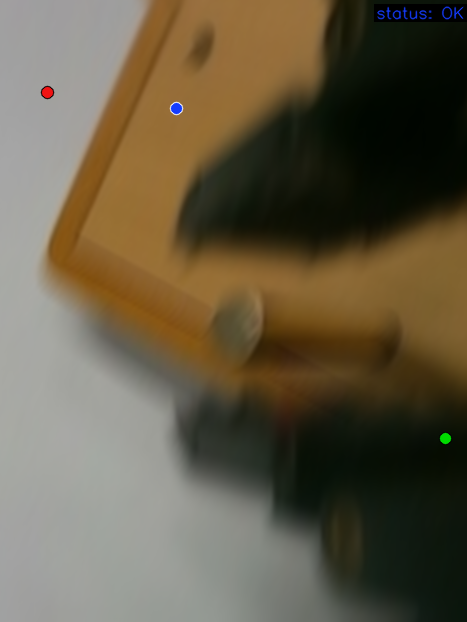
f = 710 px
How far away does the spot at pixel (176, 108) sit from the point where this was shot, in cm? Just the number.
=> 15.1
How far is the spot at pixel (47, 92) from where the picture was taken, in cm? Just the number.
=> 22.6
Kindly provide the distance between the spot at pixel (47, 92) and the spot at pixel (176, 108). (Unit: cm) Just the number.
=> 9.3
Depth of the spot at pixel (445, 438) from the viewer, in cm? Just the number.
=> 6.8
